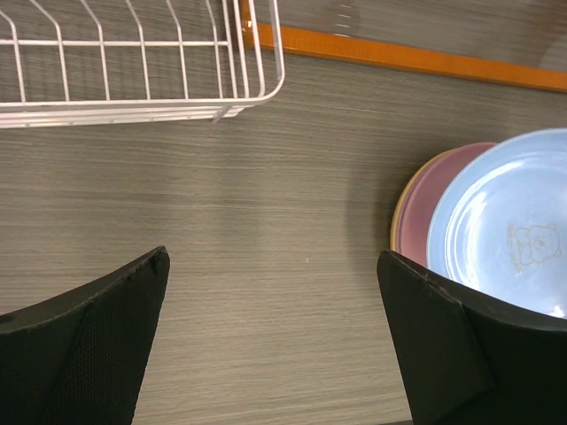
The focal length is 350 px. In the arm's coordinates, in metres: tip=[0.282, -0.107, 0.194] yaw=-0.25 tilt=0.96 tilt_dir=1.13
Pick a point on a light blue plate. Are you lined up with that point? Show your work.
Light blue plate: at (497, 236)
Going straight down, the gripper lands at: (226, 244)
Offset right in the image ≈ 0.222 m
Offset up in the image ≈ 0.007 m
Image right, in the arm's axes = (cos(yaw), sin(yaw)) = (cos(-0.25), sin(-0.25)) = (0.969, -0.247)
Image up, in the arm's axes = (-sin(yaw), cos(yaw)) = (0.247, 0.969)
Move = offset right * image right + offset up * image up = 0.222 * (0.969, -0.247) + 0.007 * (0.247, 0.969) = (0.217, -0.048) m
New position = tip + move = (0.282, -0.107) + (0.217, -0.048) = (0.499, -0.155) m
Length of the move = sqrt(0.217^2 + (-0.048)^2) = 0.222 m
Lined up (within 0.02 m)? 0.222 >= 0.02, so no
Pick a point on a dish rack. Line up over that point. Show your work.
Dish rack: at (83, 61)
Going straight down, the gripper lands at: (226, 244)
Offset right in the image ≈ -0.122 m
Offset up in the image ≈ 0.154 m
Image right, in the arm's axes = (cos(yaw), sin(yaw)) = (cos(-0.25), sin(-0.25)) = (0.969, -0.247)
Image up, in the arm's axes = (-sin(yaw), cos(yaw)) = (0.247, 0.969)
Move = offset right * image right + offset up * image up = -0.122 * (0.969, -0.247) + 0.154 * (0.247, 0.969) = (-0.080, 0.179) m
New position = tip + move = (0.282, -0.107) + (-0.080, 0.179) = (0.202, 0.072) m
Length of the move = sqrt((-0.080)^2 + 0.179^2) = 0.196 m
Already lined up (within 0.02 m)? 0.196 >= 0.02, so no
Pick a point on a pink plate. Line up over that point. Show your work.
Pink plate: at (428, 189)
Going straight down, the gripper lands at: (226, 244)
Offset right in the image ≈ 0.182 m
Offset up in the image ≈ 0.052 m
Image right, in the arm's axes = (cos(yaw), sin(yaw)) = (cos(-0.25), sin(-0.25)) = (0.969, -0.247)
Image up, in the arm's axes = (-sin(yaw), cos(yaw)) = (0.247, 0.969)
Move = offset right * image right + offset up * image up = 0.182 * (0.969, -0.247) + 0.052 * (0.247, 0.969) = (0.189, 0.005) m
New position = tip + move = (0.282, -0.107) + (0.189, 0.005) = (0.471, -0.102) m
Length of the move = sqrt(0.189^2 + 0.005^2) = 0.189 m
Already lined up (within 0.02 m)? 0.189 >= 0.02, so no
